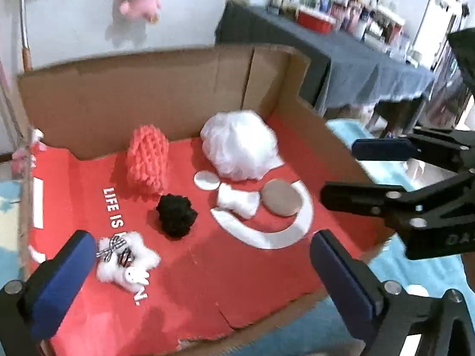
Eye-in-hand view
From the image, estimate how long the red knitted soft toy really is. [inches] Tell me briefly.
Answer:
My estimate is 3.0 inches.
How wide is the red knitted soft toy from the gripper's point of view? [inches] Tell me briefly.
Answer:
That'd be about 1.7 inches.
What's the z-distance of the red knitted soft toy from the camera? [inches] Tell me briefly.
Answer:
Approximately 10.9 inches.
